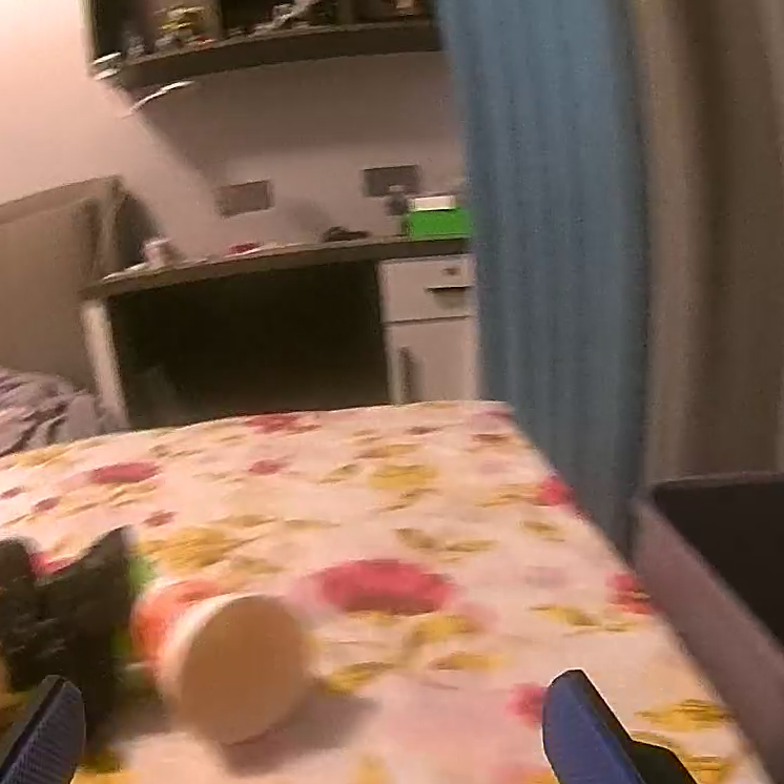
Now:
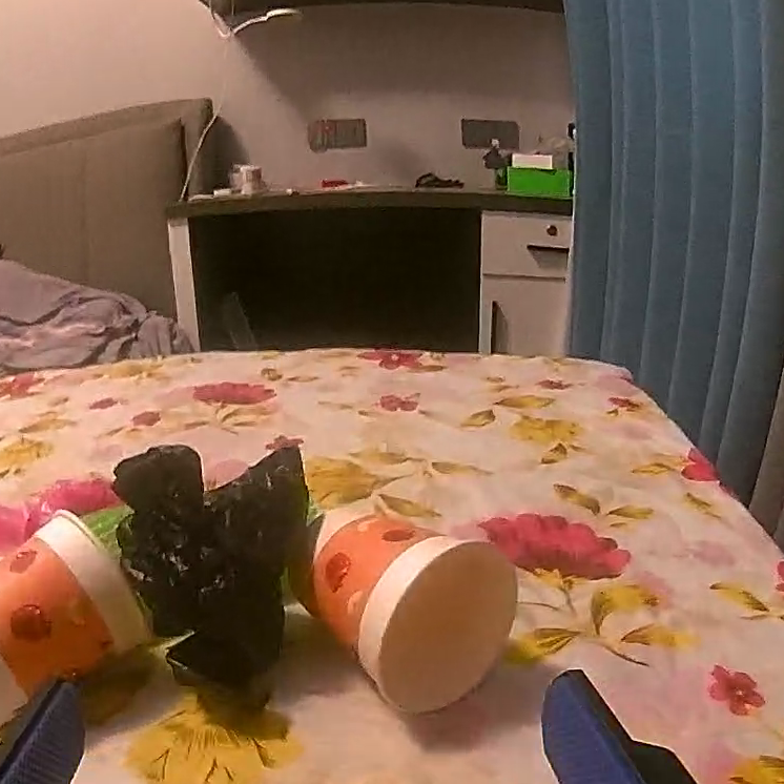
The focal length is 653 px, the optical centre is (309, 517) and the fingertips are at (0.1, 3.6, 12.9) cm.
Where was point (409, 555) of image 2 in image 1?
[192, 613]
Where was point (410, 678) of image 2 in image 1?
[211, 717]
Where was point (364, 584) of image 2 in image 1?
[160, 642]
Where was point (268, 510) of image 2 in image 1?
[90, 586]
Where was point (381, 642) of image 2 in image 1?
[179, 689]
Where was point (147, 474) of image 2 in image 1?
out of view
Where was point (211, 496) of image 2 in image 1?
[46, 577]
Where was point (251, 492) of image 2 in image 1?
[78, 571]
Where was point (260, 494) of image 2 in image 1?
[83, 573]
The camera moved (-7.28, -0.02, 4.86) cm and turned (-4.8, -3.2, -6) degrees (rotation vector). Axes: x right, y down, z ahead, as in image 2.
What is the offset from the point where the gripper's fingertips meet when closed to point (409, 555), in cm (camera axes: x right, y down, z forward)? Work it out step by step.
Same point in image 1: (192, 613)
Lens distortion: small
Corrected for the turn = (192, 613) rotated by (4.8, 3.2, 6) degrees = (224, 547)
Parallax in x = 224 - 409 = -185 px
Pixels from centre = 224 - 309 = -85 px
Depth = (focal length * move right - pixels from centre * move ahead) / parallax = (653 * (-7.28) - (-85) * 4.86) / (-185) = (-4753.84 - (-413.1)) / (-185) = -4340.74 / (-185) = 23.5 cm
Right of the camera = (x - centre x) * depth / focal length = (409 - 309) * 23.5 / 653 = 3.6 cm
Down from the camera = (y - centre y) * depth / focal length = (555 - 517) * 23.5 / 653 = 1.4 cm
From the fingertips = (right, down, depth) - fingertips = (3.6, 1.4, 23.5) - (0.1, 3.6, 12.9) = (3.5, -2.2, 10.6) cm
Between the fingers? no
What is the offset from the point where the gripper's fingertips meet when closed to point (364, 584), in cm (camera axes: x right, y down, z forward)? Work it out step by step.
Same point in image 1: (160, 642)
Lens distortion: small
Corrected for the turn = (160, 642) rotated by (4.8, 3.2, 6) degrees = (190, 571)
Parallax in x = 190 - 364 = -174 px
Pixels from centre = 190 - 309 = -119 px
Depth = (focal length * move right - pixels from centre * move ahead) / parallax = (653 * (-7.28) - (-119) * 4.86) / (-174) = (-4753.84 - (-578.34)) / (-174) = -4175.5 / (-174) = 24.0 cm
Right of the camera = (x - centre x) * depth / focal length = (364 - 309) * 24.0 / 653 = 2.0 cm
Down from the camera = (y - centre y) * depth / focal length = (584 - 517) * 24.0 / 653 = 2.5 cm
From the fingertips = (right, down, depth) - fingertips = (2.0, 2.5, 24.0) - (0.1, 3.6, 12.9) = (1.9, -1.1, 11.1) cm
Between the fingers? no
